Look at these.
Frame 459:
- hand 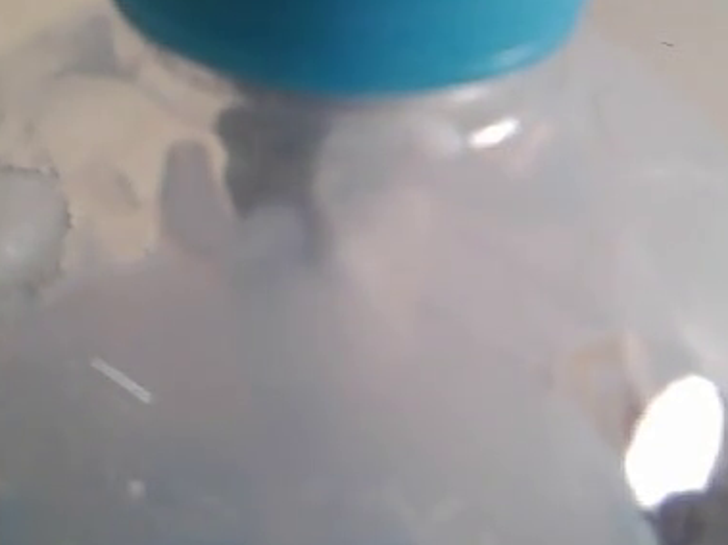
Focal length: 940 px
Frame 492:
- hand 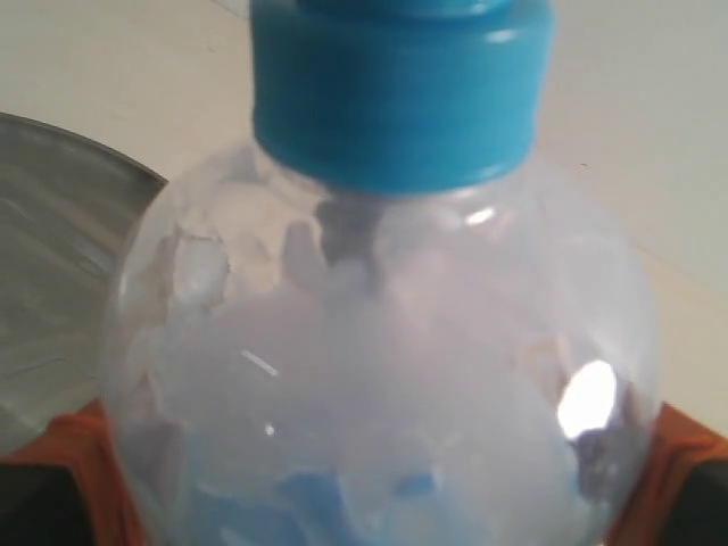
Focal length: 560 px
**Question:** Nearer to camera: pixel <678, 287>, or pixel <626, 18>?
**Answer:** pixel <626, 18>

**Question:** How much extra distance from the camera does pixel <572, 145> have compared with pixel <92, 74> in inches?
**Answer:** 5.2 inches

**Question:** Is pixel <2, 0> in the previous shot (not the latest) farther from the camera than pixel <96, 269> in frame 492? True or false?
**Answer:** true

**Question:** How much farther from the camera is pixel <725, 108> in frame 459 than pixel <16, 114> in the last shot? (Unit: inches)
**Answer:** 8.4 inches

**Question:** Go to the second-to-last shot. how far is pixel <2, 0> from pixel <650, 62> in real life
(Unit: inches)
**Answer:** 13.5 inches

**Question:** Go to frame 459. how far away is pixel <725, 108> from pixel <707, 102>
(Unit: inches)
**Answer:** 0.4 inches

